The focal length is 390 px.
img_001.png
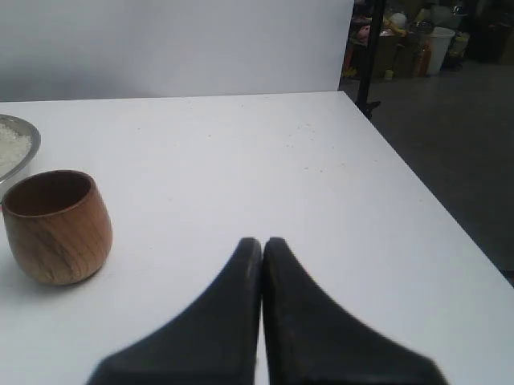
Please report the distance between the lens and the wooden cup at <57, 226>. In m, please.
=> 0.29 m
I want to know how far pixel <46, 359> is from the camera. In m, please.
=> 0.28 m
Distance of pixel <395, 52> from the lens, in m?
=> 3.24 m
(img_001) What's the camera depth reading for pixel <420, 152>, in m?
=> 2.28 m
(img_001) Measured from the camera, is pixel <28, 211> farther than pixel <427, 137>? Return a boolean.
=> false
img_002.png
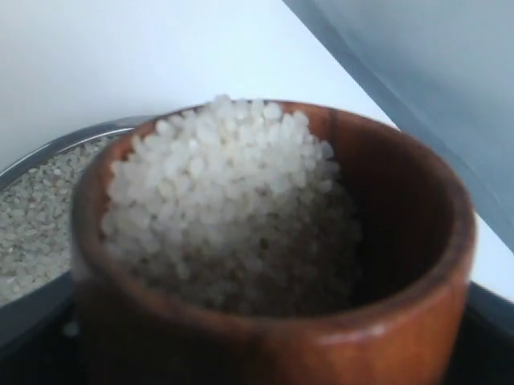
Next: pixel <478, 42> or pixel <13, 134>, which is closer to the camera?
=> pixel <13, 134>
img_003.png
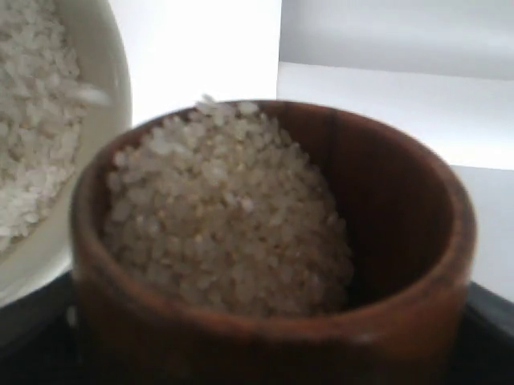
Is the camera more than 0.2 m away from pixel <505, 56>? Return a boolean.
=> true
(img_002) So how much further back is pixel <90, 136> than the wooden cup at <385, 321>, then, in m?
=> 0.18 m
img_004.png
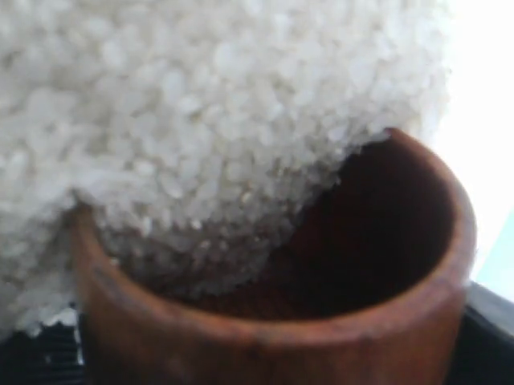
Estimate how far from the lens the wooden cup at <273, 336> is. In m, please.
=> 0.05 m
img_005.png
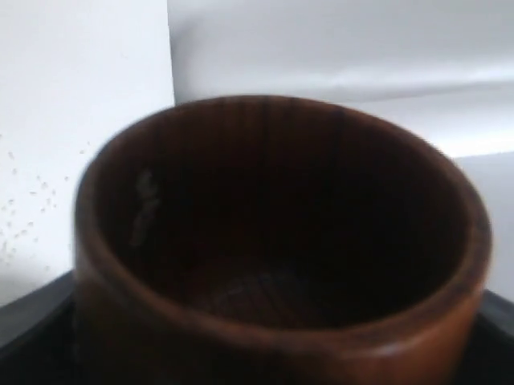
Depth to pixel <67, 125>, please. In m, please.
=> 0.35 m
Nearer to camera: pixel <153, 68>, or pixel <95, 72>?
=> pixel <95, 72>
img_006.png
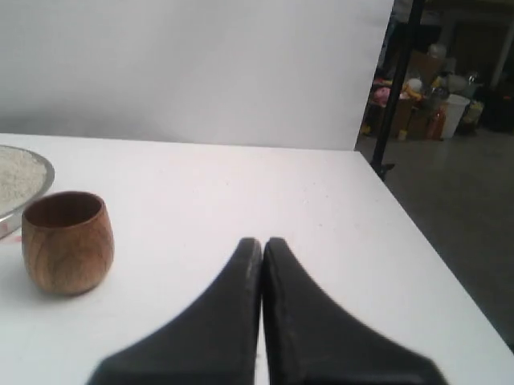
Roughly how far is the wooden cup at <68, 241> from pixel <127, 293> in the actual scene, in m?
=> 0.08 m
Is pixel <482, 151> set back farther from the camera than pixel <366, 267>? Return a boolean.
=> true
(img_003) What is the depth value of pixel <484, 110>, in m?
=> 0.30 m
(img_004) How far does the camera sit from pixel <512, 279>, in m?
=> 0.36 m
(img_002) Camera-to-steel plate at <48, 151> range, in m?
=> 0.21 m
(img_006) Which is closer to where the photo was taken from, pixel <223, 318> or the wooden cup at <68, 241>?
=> pixel <223, 318>
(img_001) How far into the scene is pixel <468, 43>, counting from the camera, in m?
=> 3.91 m
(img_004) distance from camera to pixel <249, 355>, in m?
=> 0.05 m
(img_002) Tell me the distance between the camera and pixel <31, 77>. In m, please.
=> 0.25 m
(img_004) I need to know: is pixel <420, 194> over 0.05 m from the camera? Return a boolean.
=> true
